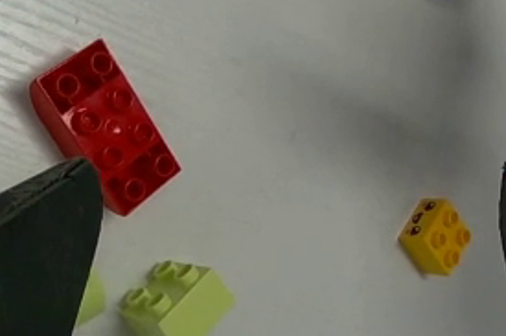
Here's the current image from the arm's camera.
Can you estimate how far the red brick near (107, 123) is from the orange brick near (433, 234) in centimetres?
=> 20.6 cm.
What's the biggest dimension of the red brick near (107, 123) in centimetres?
=> 6.1 cm.
To grasp the orange brick near (433, 234), what opening width is needed in centimetres?
=> 3.5 cm.
Give me the width of the red brick near (107, 123), please. Answer in centimetres.
=> 3.5 cm.
what is distance of the red brick near (107, 123) to the camera
Answer in centimetres.
=> 27.7 cm.
Give me the range from the camera to the pale lime brick near (175, 303). Answer in centimetres.
=> 28.0 cm.
